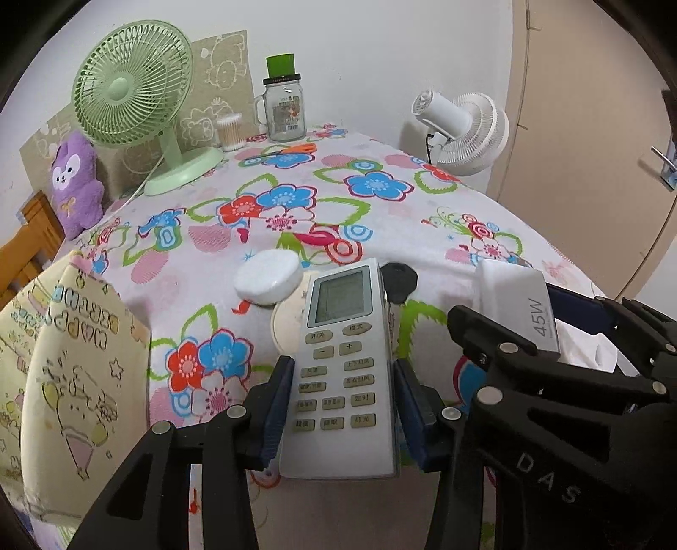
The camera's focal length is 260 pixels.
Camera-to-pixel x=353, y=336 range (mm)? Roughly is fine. approx. 109 mm
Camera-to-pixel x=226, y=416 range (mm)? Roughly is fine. approx. 69 mm
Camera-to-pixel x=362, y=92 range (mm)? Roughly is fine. approx. 550 mm
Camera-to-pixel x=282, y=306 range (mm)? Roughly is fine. approx. 183 mm
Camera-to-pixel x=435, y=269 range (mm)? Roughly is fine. approx. 200 mm
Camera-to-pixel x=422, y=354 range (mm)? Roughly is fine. approx. 157 mm
